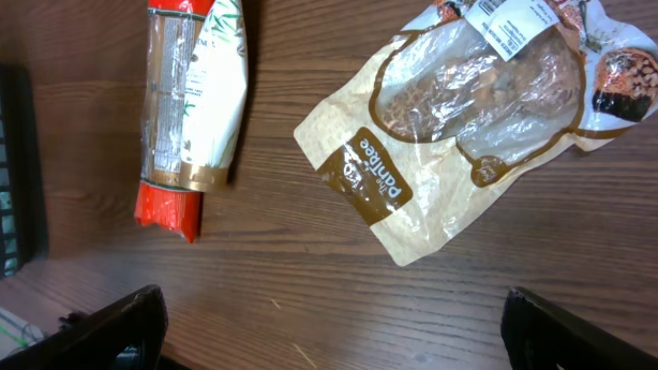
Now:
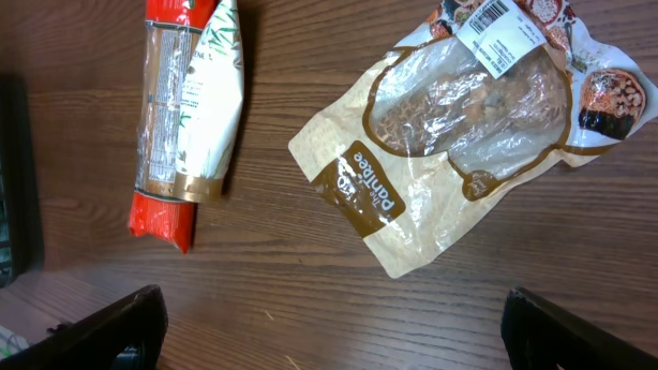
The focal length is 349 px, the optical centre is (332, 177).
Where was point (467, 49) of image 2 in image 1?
[476, 31]
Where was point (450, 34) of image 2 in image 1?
[459, 16]
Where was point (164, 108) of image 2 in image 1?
[168, 98]
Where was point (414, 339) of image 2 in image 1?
[421, 327]
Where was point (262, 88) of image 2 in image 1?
[266, 76]
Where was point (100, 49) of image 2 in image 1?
[103, 39]
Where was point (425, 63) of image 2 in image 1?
[433, 47]
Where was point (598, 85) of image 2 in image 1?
[613, 66]
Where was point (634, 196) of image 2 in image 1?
[650, 181]
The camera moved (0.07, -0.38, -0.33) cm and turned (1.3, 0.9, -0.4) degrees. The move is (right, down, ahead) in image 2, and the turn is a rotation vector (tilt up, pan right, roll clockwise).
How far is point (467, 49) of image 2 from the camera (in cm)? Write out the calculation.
Match in image 1: (476, 31)
Lens distortion: small
With the camera's turn undone = (476, 31) rotated by (-1.3, -0.9, 0.4) degrees = (469, 42)
Shift in y = 42 − 49 = -7 px, too small to triangulate
Depth ≈ 24.7 cm
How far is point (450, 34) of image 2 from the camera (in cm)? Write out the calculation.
Match in image 1: (459, 16)
Lens distortion: small
With the camera's turn undone = (459, 16) rotated by (-1.3, -0.9, 0.4) degrees = (453, 27)
Shift in y = 27 − 34 = -7 px, too small to triangulate
Depth ≈ 25.4 cm
